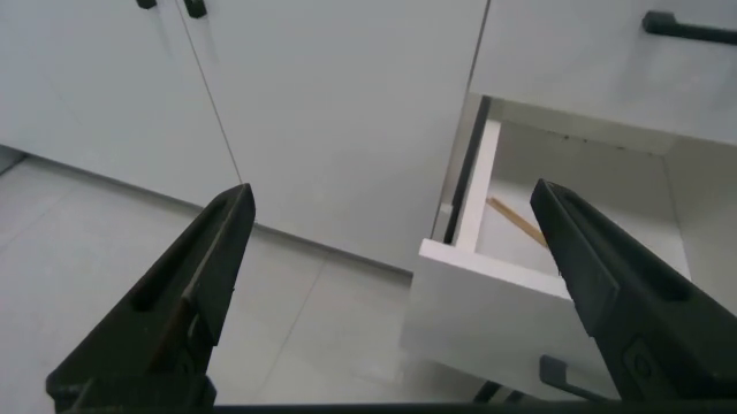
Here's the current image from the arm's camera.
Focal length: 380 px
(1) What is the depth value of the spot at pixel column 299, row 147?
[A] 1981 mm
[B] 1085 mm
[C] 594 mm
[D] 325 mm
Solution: C
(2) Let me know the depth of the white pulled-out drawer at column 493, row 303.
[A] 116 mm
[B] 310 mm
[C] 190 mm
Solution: B
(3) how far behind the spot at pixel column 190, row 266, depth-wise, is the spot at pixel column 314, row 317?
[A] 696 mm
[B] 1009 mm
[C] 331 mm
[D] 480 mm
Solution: A
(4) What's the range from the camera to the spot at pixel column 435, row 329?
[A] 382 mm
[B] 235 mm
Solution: A
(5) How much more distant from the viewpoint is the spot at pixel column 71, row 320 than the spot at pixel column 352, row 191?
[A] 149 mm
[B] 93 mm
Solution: A
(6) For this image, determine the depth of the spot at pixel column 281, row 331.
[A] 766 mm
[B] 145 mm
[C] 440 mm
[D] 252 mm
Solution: A
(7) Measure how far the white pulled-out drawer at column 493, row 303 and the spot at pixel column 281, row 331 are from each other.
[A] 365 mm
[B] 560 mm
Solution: B
